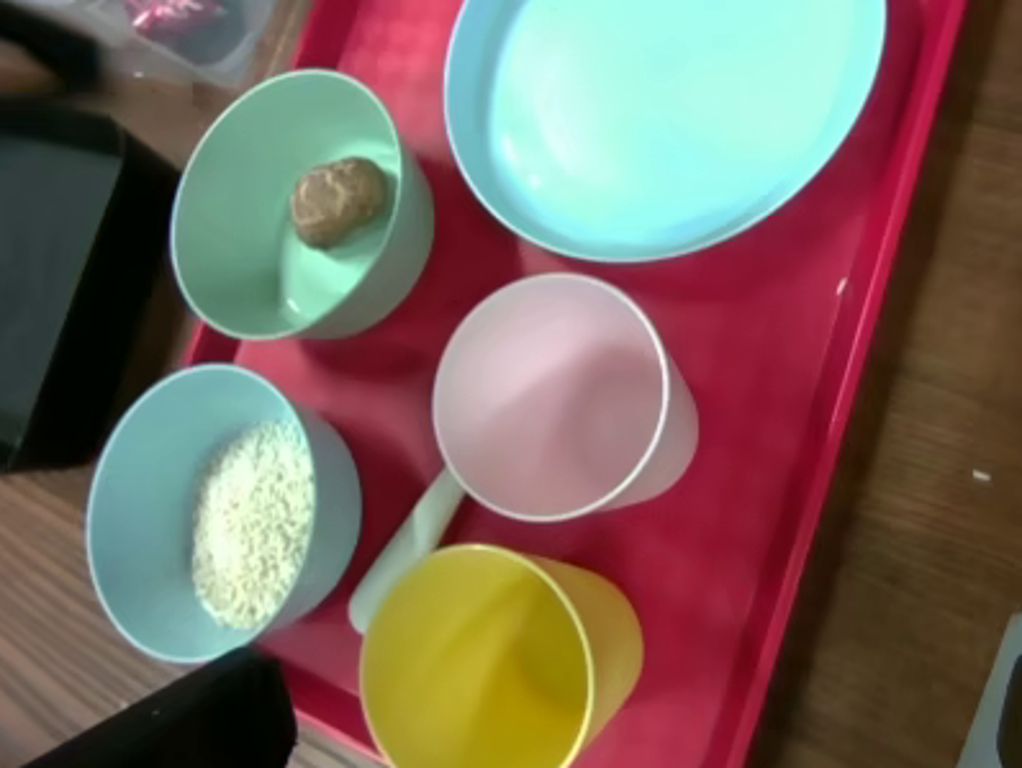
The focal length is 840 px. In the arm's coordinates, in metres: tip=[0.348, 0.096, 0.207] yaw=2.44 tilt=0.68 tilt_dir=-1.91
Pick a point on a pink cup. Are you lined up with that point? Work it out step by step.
Pink cup: at (561, 394)
Where the gripper would land if lowered straight down: (806, 602)
Gap right in the image ≈ -0.064 m
Gap up in the image ≈ 0.064 m
Image right, in the arm's axes = (cos(yaw), sin(yaw)) = (cos(2.44), sin(2.44)) = (-0.764, 0.645)
Image up, in the arm's axes = (-sin(yaw), cos(yaw)) = (-0.645, -0.764)
Move = gap right × image right + gap up × image up = -0.064 × (-0.764, 0.645) + 0.064 × (-0.645, -0.764) = (0.008, -0.090) m
Target = tip + move = (0.348, 0.096) + (0.008, -0.090) = (0.356, 0.006) m
Length of the move = √(0.008² + (-0.090)²) = 0.090 m
Lined up (within 0.02 m)? 0.090 ≥ 0.02, so no
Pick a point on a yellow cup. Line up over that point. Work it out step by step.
Yellow cup: at (504, 648)
Where the gripper would land if lowered straight down: (806, 602)
Gap right in the image ≈ -0.112 m
Gap up in the image ≈ -0.019 m
Image right, in the arm's axes = (cos(yaw), sin(yaw)) = (cos(2.44), sin(2.44)) = (-0.764, 0.645)
Image up, in the arm's axes = (-sin(yaw), cos(yaw)) = (-0.645, -0.764)
Move = gap right × image right + gap up × image up = -0.112 × (-0.764, 0.645) + (-0.019) × (-0.645, -0.764) = (0.098, -0.058) m
Target = tip + move = (0.348, 0.096) + (0.098, -0.058) = (0.446, 0.038) m
Length of the move = √(0.098² + (-0.058)²) = 0.114 m
Already lined up (within 0.02 m)? 0.114 ≥ 0.02, so no
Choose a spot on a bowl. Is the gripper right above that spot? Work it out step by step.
Bowl: at (209, 401)
Where the gripper would land if lowered straight down: (806, 602)
Gap right in the image ≈ -0.249 m
Gap up in the image ≈ 0.080 m
Image right, in the arm's axes = (cos(yaw), sin(yaw)) = (cos(2.44), sin(2.44)) = (-0.764, 0.645)
Image up, in the arm's axes = (-sin(yaw), cos(yaw)) = (-0.645, -0.764)
Move = gap right × image right + gap up × image up = -0.249 × (-0.764, 0.645) + 0.080 × (-0.645, -0.764) = (0.139, -0.222) m
Target = tip + move = (0.348, 0.096) + (0.139, -0.222) = (0.487, -0.126) m
Length of the move = √(0.139² + (-0.222)²) = 0.262 m
Lined up (within 0.02 m)? 0.262 ≥ 0.02, so no
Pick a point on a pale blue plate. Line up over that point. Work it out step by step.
Pale blue plate: at (663, 57)
Where the gripper would land if lowered straight down: (806, 602)
Gap right in the image ≈ -0.051 m
Gap up in the image ≈ 0.223 m
Image right, in the arm's axes = (cos(yaw), sin(yaw)) = (cos(2.44), sin(2.44)) = (-0.764, 0.645)
Image up, in the arm's axes = (-sin(yaw), cos(yaw)) = (-0.645, -0.764)
Move = gap right × image right + gap up × image up = -0.051 × (-0.764, 0.645) + 0.223 × (-0.645, -0.764) = (-0.105, -0.203) m
Target = tip + move = (0.348, 0.096) + (-0.105, -0.203) = (0.243, -0.107) m
Length of the move = √((-0.105)² + (-0.203)²) = 0.229 m
Already lined up (within 0.02 m)? 0.229 ≥ 0.02, so no
